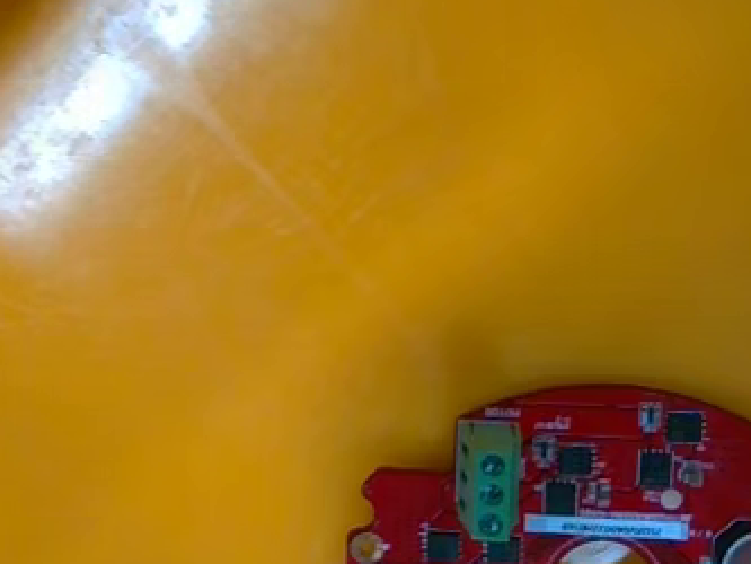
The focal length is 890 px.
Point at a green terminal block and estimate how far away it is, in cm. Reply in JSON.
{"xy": [486, 461], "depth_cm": 14.4}
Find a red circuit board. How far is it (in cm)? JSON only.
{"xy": [684, 531], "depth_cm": 15.4}
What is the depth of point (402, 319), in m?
0.156
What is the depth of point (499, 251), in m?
0.151
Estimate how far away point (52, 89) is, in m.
0.153
